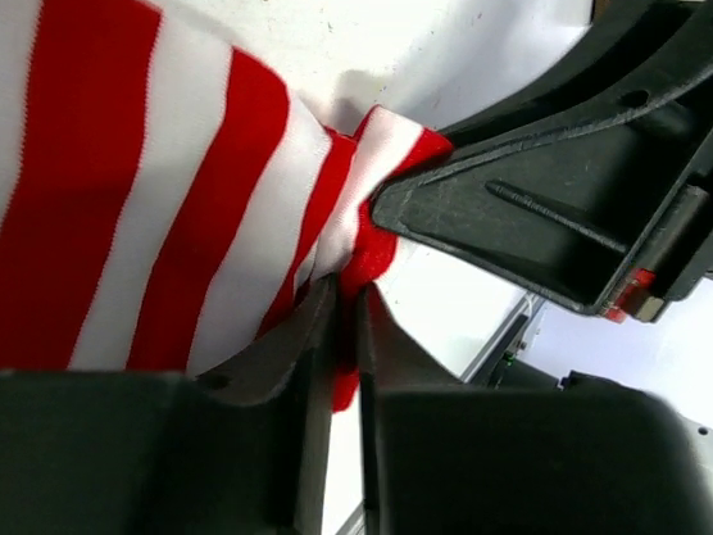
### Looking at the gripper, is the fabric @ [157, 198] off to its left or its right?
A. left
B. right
A

